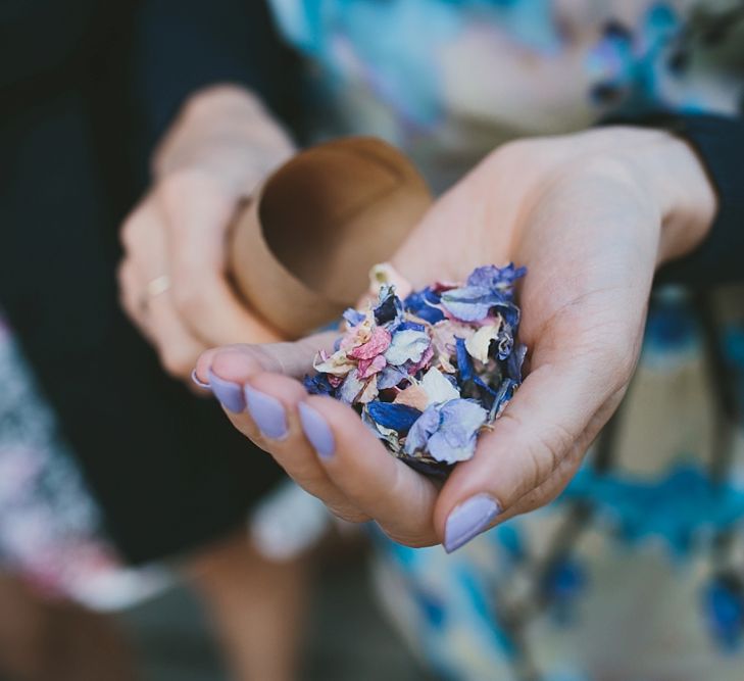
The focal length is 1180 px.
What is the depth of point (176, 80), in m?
0.47
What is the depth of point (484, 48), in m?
0.42
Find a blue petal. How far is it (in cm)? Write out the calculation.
Position in the image: (470, 302)
Opposite edges: (442, 304), (503, 300)
Span in pixels = sqrt((503 - 442)**2 + (304 - 300)**2) = 61 px
Real span ~ 1.8 cm
Distance from the camera = focal length * real span / span in pixels = 1180 * 1.8 / 61 = 34.8 cm
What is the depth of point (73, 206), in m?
0.48
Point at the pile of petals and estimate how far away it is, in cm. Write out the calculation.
Position in the image: (428, 365)
Opposite edges: (362, 416), (524, 273)
Span in pixels = sqrt((524 - 362)**2 + (416 - 273)**2) = 216 px
Real span ~ 6.3 cm
Distance from the camera = focal length * real span / span in pixels = 1180 * 6.3 / 216 = 34.4 cm
